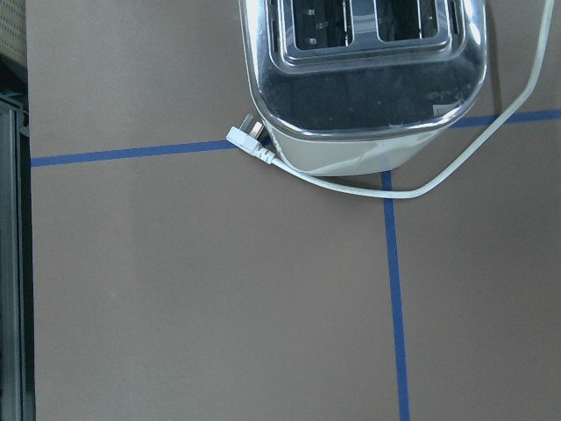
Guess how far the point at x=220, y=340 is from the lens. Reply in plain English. The scene depth at the point at x=220, y=340 is 42.9cm.
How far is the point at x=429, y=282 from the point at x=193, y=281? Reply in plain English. In the real scene, the point at x=429, y=282 and the point at x=193, y=281 are separated by 24.6cm, point to point.
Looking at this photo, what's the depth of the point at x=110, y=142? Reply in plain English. From the lens, the point at x=110, y=142 is about 45.4cm away.
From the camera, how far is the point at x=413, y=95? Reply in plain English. From where the picture was taken, the point at x=413, y=95 is about 24.7cm away.
